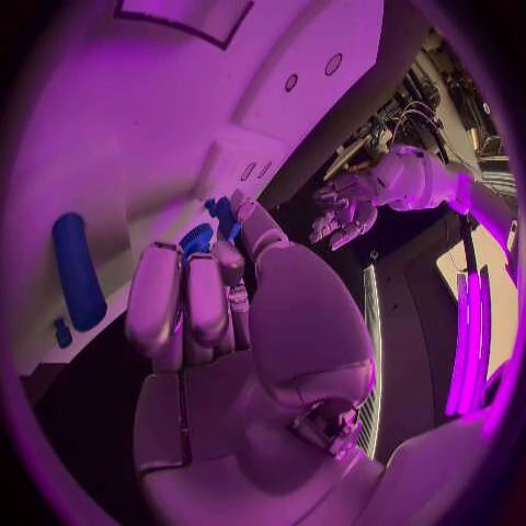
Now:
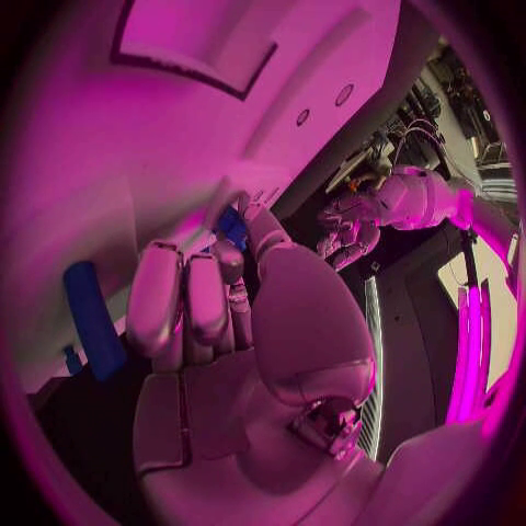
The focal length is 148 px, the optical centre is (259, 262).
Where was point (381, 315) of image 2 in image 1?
[380, 304]
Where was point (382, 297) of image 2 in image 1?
[381, 286]
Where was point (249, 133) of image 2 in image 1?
[237, 96]
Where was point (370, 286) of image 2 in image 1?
[369, 276]
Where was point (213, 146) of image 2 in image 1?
[201, 106]
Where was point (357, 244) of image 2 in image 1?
[354, 223]
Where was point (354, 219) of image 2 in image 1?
[350, 198]
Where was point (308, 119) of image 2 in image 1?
[297, 86]
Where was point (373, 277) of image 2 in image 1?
[371, 266]
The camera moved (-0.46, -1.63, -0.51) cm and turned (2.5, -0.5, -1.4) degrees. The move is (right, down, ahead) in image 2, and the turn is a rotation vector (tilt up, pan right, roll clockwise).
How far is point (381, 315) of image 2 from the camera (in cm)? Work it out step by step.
Same point in image 1: (380, 304)
Lens distortion: too large to triangulate
Depth ≈ 170.1 cm
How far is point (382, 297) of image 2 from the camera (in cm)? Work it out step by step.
Same point in image 1: (381, 286)
Lens distortion: too large to triangulate
Depth ≈ 189.0 cm
